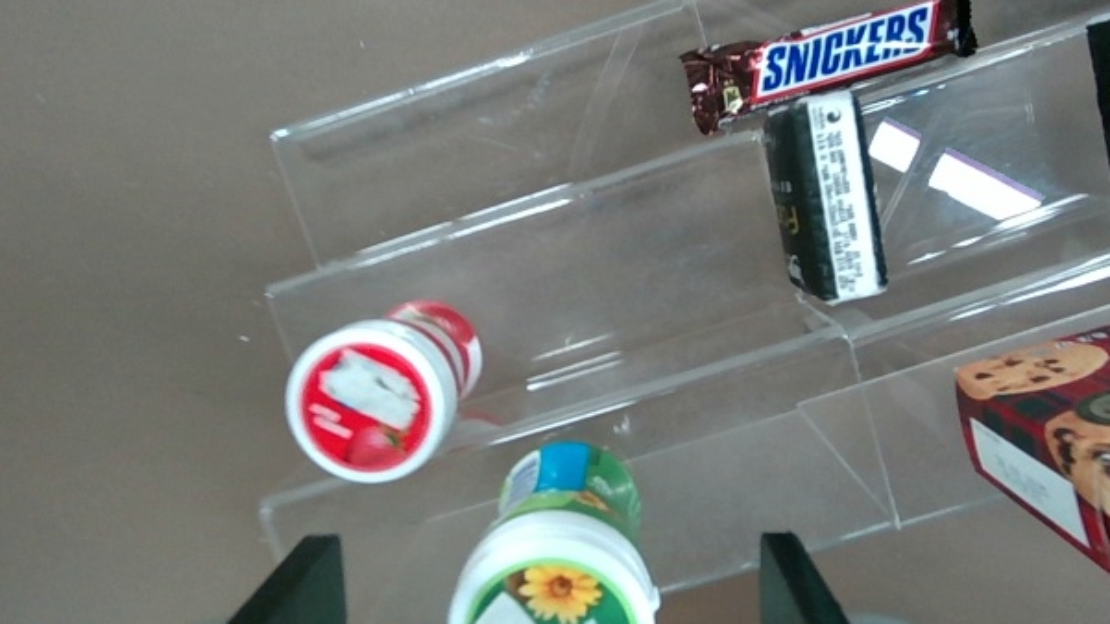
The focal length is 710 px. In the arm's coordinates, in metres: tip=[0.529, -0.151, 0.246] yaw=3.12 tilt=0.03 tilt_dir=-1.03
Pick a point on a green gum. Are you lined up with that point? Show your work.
Green gum: at (553, 610)
Where the gripper would land: (580, 407)
Offset right in the picture ≈ -0.003 m
Offset up in the picture ≈ -0.029 m
Picture right, in the arm's axes = (cos(yaw), sin(yaw)) = (cos(3.12), sin(3.12)) = (-1.000, 0.022)
Picture up, in the arm's axes = (-sin(yaw), cos(yaw)) = (-0.022, -1.000)
Move = offset right * picture right + offset up * picture up = -0.003 * (-1.000, 0.022) + (-0.029) * (-0.022, -1.000) = (0.004, 0.029) m
Target = tip + move = (0.529, -0.151) + (0.004, 0.029) = (0.533, -0.122) m
Length of the move = sqrt(0.004^2 + 0.029^2) = 0.029 m
Lined up (within 0.02 m)? 0.029 >= 0.02, so no
